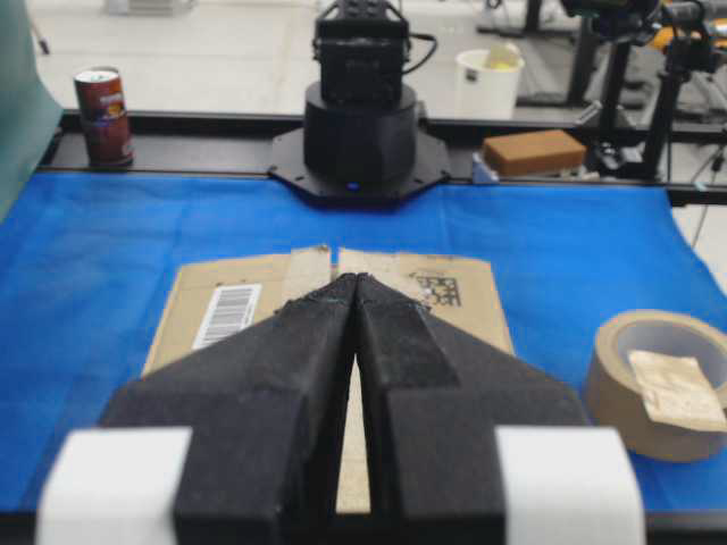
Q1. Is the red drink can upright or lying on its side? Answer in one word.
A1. Upright

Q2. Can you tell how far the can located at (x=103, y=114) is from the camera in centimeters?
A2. about 83.6 centimetres

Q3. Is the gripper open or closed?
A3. Closed, fingertips together

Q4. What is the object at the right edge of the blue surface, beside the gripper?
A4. A roll of brown tape

